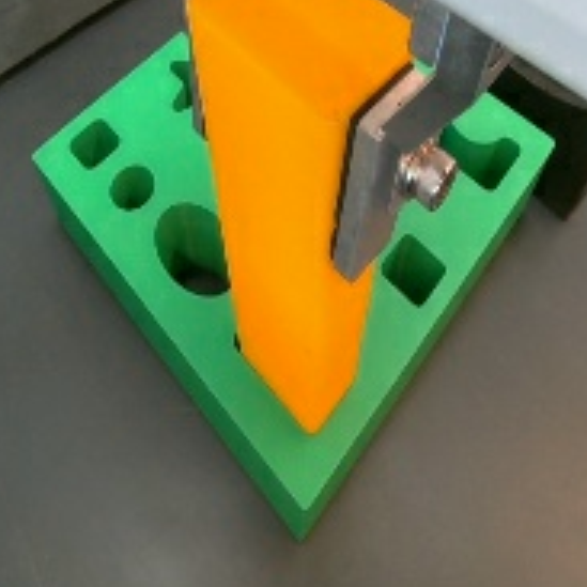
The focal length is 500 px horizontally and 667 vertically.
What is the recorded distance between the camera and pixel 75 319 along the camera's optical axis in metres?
0.311

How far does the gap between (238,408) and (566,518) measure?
17.8 cm

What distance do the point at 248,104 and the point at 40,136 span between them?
1.037 ft

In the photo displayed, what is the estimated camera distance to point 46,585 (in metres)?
0.249

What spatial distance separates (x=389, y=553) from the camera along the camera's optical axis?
0.865 feet

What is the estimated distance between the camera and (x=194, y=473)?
27.6 centimetres

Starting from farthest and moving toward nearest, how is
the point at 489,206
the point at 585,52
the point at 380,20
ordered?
the point at 489,206, the point at 380,20, the point at 585,52

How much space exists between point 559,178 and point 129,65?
0.329 m

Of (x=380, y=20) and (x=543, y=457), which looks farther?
(x=543, y=457)

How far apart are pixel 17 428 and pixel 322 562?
7.14 inches

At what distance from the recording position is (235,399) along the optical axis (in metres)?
0.242

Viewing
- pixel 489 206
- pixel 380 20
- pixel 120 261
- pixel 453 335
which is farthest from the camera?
pixel 453 335

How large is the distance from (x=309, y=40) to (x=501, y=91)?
0.271 meters

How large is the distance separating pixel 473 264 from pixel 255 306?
0.471ft

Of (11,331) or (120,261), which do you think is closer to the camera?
(120,261)

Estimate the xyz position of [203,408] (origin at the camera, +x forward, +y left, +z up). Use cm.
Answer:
(27.9, 5.0, -4.8)

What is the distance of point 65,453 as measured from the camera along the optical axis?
0.276 meters

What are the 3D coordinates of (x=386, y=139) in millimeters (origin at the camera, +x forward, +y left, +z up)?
(104, -19, 24)

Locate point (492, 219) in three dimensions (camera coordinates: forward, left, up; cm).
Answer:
(29.2, -11.2, 3.1)

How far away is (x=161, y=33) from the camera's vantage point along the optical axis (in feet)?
1.391

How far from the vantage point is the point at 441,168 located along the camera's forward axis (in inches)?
4.36

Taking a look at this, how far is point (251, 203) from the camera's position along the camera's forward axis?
0.491 feet
